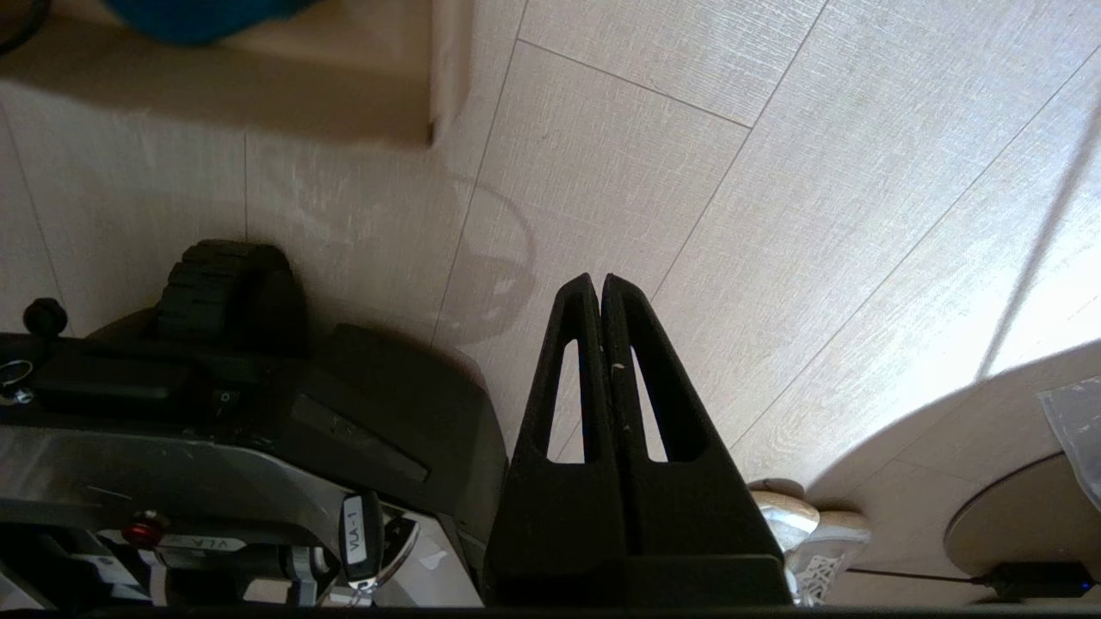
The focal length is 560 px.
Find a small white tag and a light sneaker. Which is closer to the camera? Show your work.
Small white tag: at (353, 504), depth ≈ 37.0 cm
Light sneaker: at (823, 555), depth ≈ 76.4 cm
Comparison: 37.0 < 76.4
Answer: small white tag
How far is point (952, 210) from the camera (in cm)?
48.5
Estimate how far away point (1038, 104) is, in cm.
42.6
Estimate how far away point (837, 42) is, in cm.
40.7
